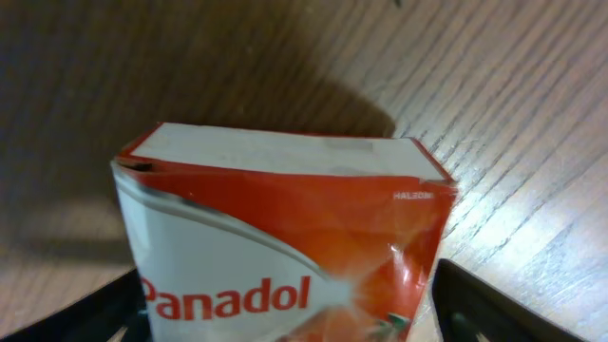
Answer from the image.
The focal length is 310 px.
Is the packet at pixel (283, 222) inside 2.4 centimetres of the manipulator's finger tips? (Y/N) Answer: N
